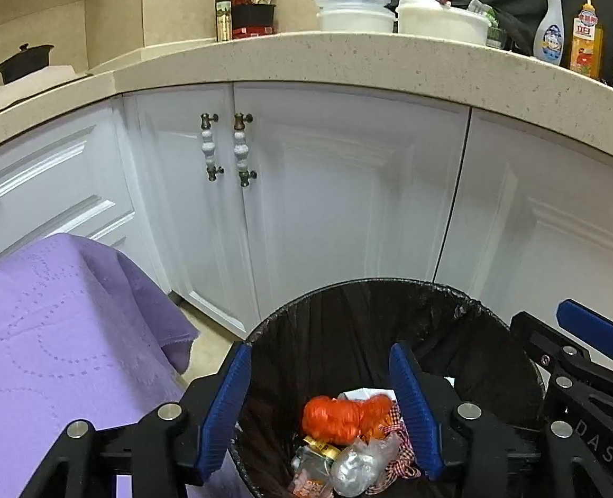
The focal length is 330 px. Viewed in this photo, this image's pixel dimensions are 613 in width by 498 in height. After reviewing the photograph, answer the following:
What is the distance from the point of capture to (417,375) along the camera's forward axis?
9.3 cm

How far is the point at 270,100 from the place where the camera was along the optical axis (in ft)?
1.373

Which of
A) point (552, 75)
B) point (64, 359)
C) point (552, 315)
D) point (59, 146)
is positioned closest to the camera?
point (64, 359)

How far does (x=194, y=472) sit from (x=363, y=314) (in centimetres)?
29.6

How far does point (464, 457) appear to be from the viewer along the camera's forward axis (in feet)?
0.190

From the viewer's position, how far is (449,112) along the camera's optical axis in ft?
0.969

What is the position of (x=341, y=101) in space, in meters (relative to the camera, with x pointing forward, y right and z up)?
(0.361, 0.040, 0.177)

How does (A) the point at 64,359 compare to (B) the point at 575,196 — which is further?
(B) the point at 575,196

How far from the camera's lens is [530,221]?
0.956ft

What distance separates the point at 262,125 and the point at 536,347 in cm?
43.6

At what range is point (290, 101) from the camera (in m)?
0.401

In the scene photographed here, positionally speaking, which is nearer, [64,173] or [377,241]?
[377,241]

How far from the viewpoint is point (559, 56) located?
0.512m

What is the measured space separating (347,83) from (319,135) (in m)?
0.096

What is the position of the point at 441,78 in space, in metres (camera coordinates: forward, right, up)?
(0.256, 0.123, 0.161)

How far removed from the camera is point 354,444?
281 mm

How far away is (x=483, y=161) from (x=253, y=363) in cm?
30.3

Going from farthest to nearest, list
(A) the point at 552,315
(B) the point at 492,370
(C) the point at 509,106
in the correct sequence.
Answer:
(A) the point at 552,315 > (B) the point at 492,370 > (C) the point at 509,106

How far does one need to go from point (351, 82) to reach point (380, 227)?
0.190 metres

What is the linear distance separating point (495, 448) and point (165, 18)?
1.024 metres

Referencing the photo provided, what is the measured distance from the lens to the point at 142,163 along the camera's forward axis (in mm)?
712

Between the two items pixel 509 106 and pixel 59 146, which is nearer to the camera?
pixel 509 106

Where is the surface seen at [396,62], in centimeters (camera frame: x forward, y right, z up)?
(27.3, 8.5, 18.3)
